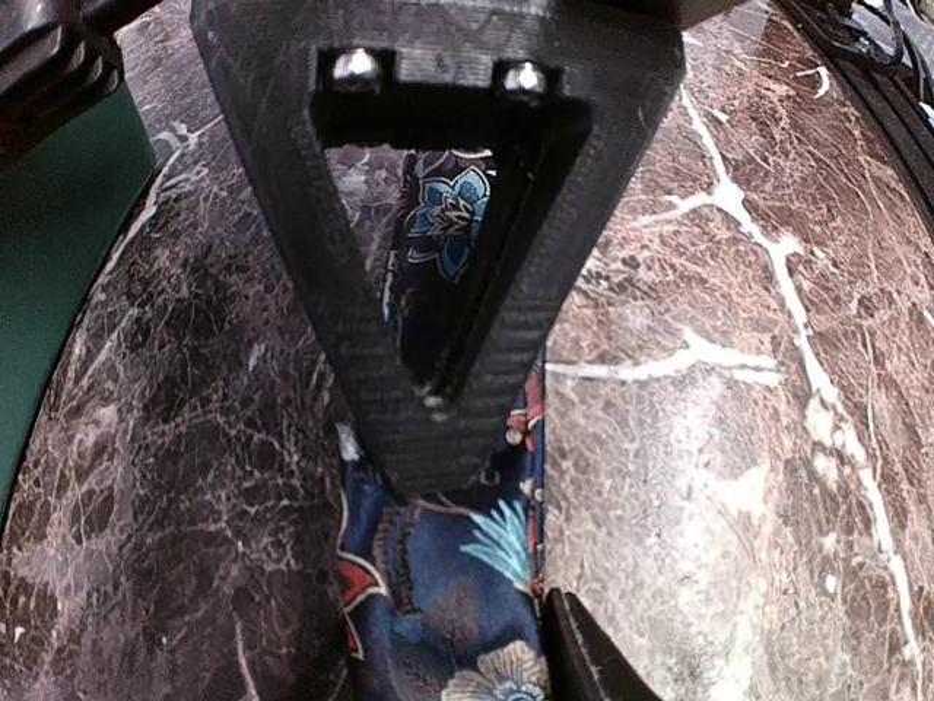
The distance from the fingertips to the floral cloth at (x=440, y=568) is 2.1 cm.
